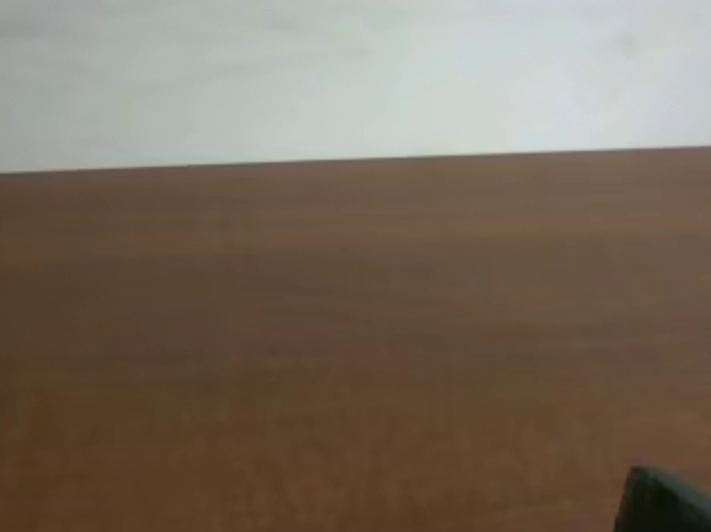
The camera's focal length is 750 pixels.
camera to point column 152, row 364 distance pls
Reply in plain English.
The estimated depth of point column 152, row 364 from the camera is 38.9 cm.
Depth reading at point column 5, row 482? Reply in plain English.
Point column 5, row 482 is at a depth of 30.9 cm.
Compare point column 538, row 195 with point column 387, row 373: which one is closer to the camera? Reply in plain English.
Point column 538, row 195 and point column 387, row 373 differ in depth, and the closer of them is point column 387, row 373.
